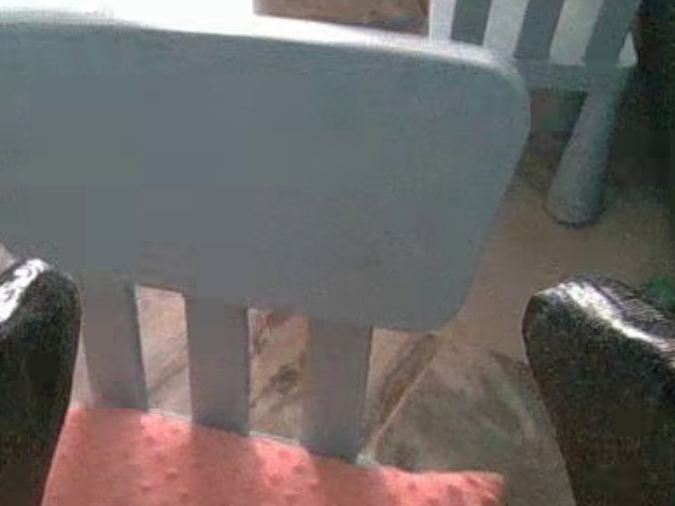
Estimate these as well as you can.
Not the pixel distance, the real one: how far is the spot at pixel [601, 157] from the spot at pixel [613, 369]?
About 111.3 cm apart.
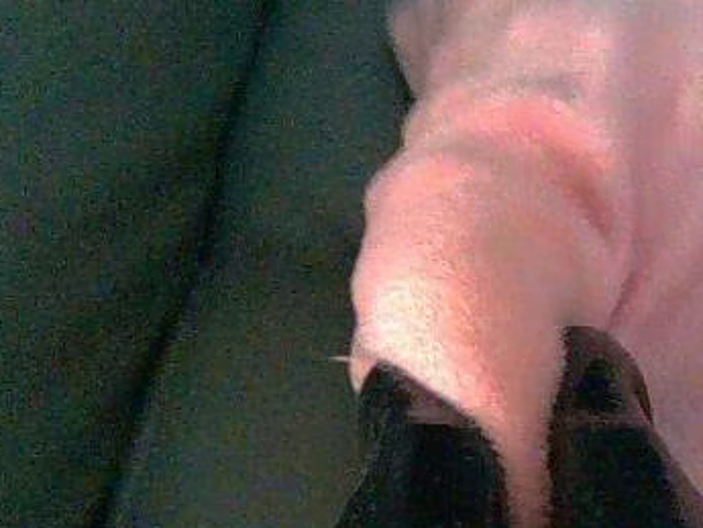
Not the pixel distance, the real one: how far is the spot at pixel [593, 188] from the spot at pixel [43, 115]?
About 14.4 cm apart.
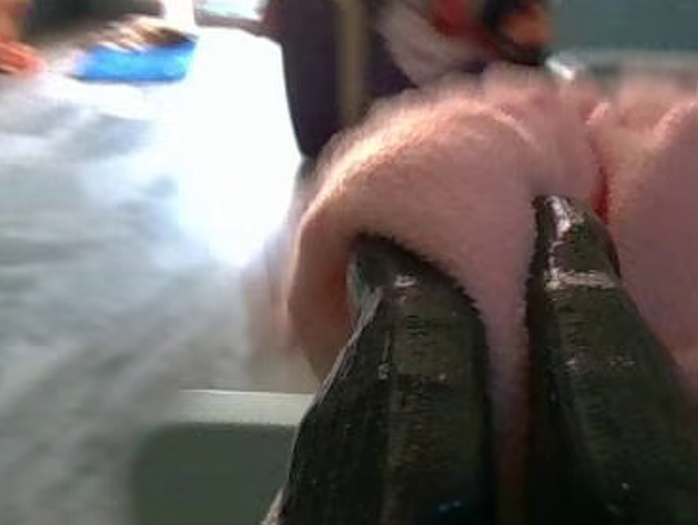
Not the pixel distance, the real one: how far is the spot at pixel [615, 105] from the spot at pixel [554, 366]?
About 6.7 cm apart.
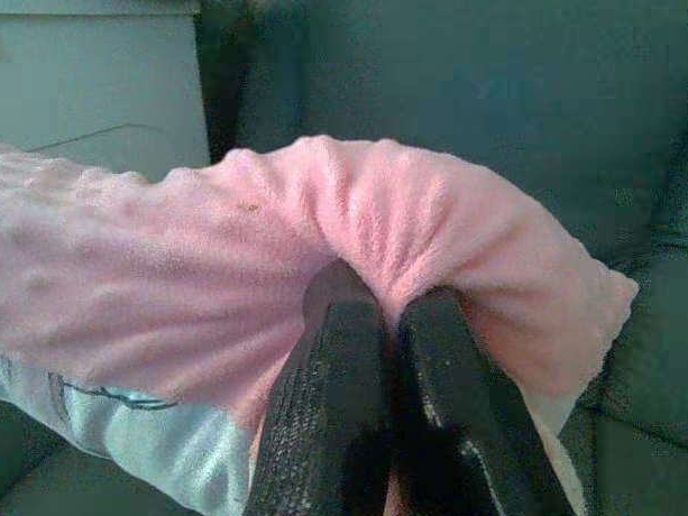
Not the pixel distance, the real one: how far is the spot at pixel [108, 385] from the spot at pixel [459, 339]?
About 8.9 cm apart.
